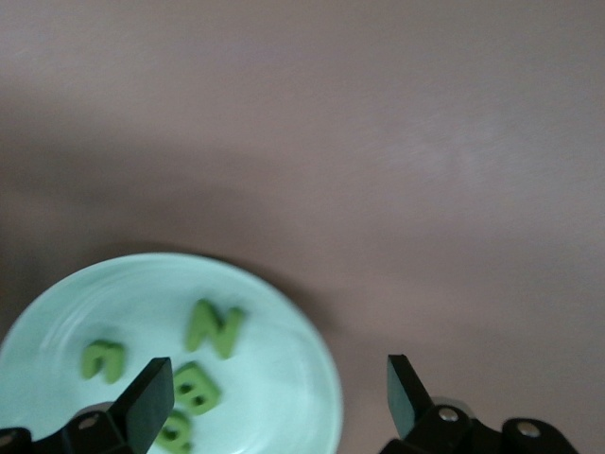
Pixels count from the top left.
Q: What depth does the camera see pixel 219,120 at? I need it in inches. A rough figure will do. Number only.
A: 8
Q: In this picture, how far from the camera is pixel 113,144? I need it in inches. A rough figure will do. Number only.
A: 8
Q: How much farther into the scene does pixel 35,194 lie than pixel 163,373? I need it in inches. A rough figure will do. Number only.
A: 3
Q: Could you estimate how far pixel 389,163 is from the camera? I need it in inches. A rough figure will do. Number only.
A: 8
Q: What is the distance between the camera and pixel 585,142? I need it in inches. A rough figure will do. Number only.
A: 9
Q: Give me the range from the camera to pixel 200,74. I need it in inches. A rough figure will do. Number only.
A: 8
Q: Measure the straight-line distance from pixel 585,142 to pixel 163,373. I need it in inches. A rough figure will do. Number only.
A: 10
